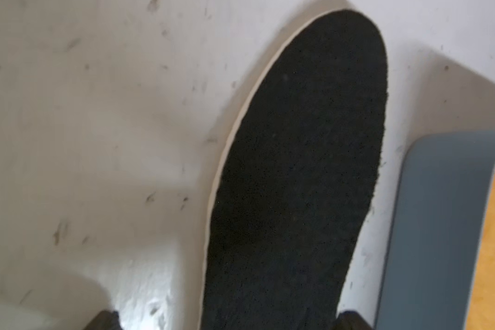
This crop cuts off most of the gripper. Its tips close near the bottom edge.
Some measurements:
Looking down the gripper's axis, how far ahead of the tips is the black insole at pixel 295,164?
4.5 centimetres

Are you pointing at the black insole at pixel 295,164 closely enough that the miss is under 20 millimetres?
no

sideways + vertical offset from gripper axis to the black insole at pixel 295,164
right 2.7 centimetres, up 2.8 centimetres

